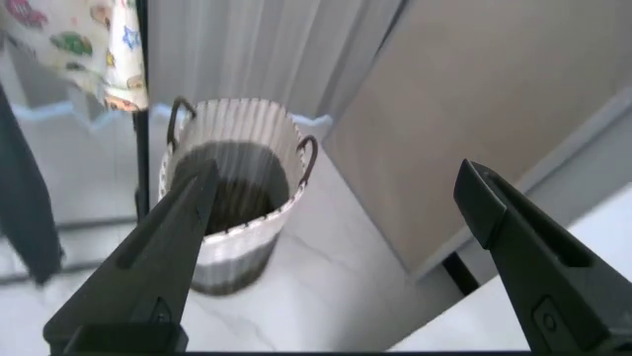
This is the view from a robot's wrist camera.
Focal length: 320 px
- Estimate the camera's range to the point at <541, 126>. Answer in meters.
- 0.900 meters.
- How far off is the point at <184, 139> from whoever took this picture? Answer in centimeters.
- 79.1 centimeters.
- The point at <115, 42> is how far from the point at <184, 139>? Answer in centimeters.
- 38.7 centimeters.
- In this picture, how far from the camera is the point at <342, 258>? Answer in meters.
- 1.209 meters.
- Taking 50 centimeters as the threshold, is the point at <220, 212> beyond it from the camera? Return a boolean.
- True
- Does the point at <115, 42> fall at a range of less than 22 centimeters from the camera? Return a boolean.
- False
